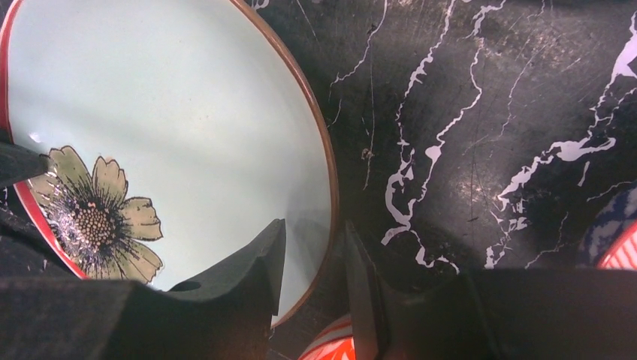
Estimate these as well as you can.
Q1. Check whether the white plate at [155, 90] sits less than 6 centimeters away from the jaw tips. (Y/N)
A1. N

